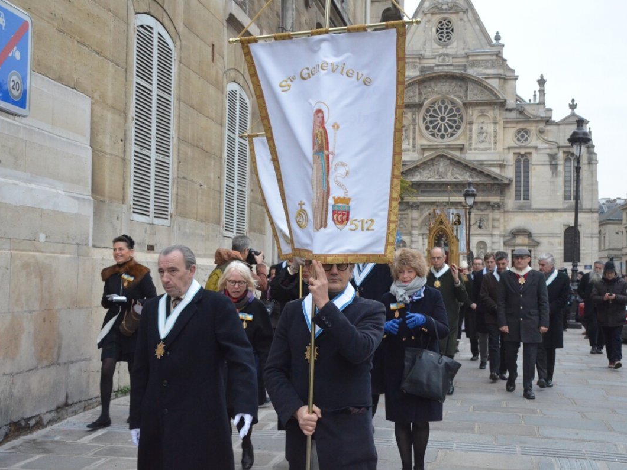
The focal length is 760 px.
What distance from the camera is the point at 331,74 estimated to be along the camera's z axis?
4.25 meters

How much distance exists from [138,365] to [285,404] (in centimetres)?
99

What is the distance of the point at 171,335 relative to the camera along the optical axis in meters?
4.22

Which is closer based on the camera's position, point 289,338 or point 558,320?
point 289,338

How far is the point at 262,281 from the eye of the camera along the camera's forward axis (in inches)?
348

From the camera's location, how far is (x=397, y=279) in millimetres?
6104

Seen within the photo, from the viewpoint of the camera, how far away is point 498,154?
62.7 meters

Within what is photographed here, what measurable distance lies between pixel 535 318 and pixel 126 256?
564cm

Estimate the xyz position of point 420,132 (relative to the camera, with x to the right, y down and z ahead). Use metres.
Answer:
(8.96, -8.59, 63.47)

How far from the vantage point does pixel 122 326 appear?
7396mm

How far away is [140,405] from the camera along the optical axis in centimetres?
427

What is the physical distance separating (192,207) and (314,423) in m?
8.40

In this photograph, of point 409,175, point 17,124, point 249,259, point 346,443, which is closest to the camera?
point 346,443

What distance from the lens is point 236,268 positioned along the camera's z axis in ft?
20.5

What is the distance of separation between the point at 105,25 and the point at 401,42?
5793 mm

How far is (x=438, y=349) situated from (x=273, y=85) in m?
2.75

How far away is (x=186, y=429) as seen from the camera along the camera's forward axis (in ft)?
13.6

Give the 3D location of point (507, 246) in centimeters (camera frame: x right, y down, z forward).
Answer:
(1588, 97, 6186)

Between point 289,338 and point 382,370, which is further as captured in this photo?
point 382,370

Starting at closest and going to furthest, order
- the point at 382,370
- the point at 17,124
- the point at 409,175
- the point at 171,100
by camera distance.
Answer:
the point at 382,370 → the point at 17,124 → the point at 171,100 → the point at 409,175

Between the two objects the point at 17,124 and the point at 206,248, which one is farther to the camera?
the point at 206,248

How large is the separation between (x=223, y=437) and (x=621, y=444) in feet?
16.1

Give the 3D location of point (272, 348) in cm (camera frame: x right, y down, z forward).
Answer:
(-22, 61, 409)
